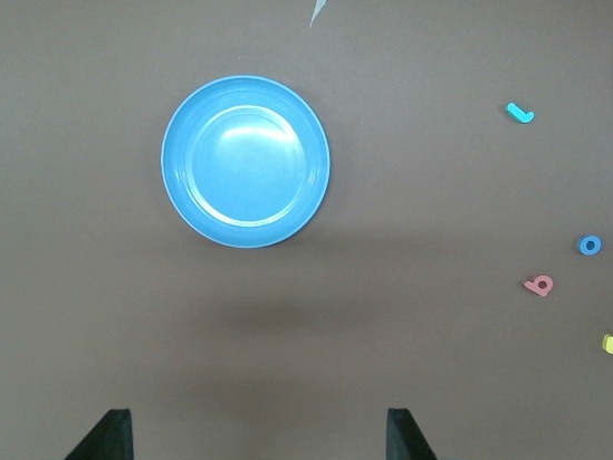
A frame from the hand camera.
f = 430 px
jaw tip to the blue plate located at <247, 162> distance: 39.9cm
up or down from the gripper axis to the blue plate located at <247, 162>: up
